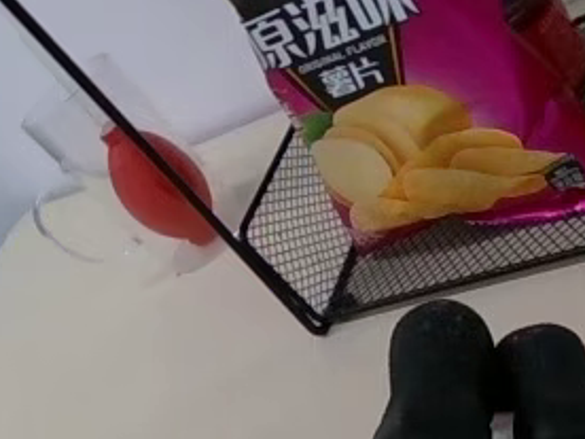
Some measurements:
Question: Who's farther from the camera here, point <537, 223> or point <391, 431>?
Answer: My answer is point <537, 223>.

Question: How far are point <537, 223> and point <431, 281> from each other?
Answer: They're about 52 mm apart.

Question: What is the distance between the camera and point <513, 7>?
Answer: About 360 mm from the camera.

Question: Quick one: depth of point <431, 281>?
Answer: Close to 359 mm.

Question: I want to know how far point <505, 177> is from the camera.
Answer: Its depth is about 323 mm.

